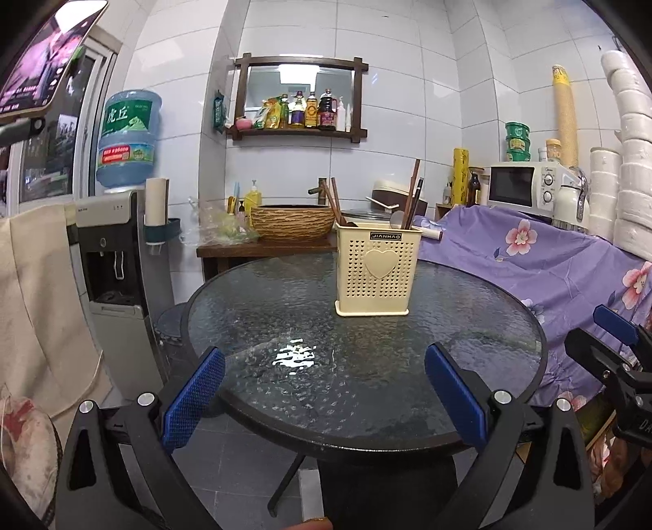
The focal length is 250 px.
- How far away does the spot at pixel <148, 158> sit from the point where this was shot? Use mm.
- The camera is 714 millimeters from the spot at pixel <148, 158>.
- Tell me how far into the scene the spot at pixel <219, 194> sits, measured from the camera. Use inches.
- Around 46.8 inches.
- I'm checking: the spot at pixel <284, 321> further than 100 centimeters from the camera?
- no
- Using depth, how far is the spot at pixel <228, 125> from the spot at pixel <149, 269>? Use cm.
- 73.9 centimeters or so.
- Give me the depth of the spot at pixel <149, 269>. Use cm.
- That's 78.2 centimeters.
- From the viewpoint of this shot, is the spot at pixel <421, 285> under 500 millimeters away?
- no
